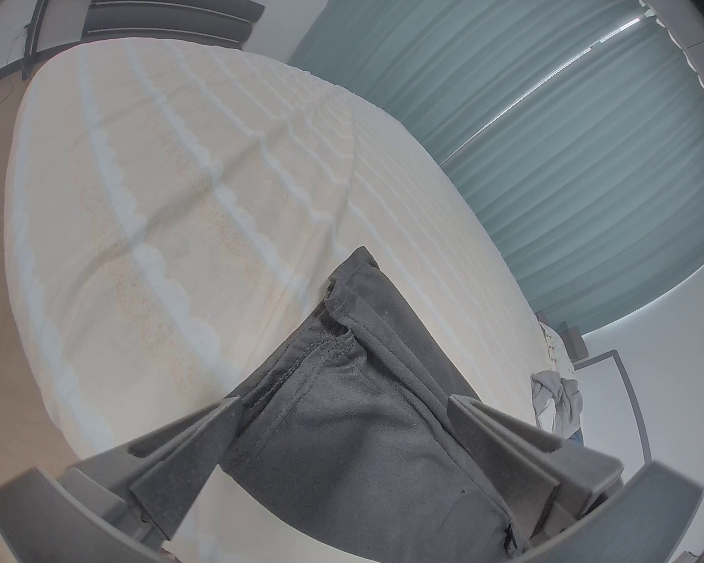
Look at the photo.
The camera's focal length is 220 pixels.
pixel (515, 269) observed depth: 1399 millimeters
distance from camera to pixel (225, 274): 134 millimeters
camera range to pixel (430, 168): 814 millimeters
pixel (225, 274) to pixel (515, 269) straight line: 1786 millimeters
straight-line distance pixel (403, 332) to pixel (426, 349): 31 millimeters
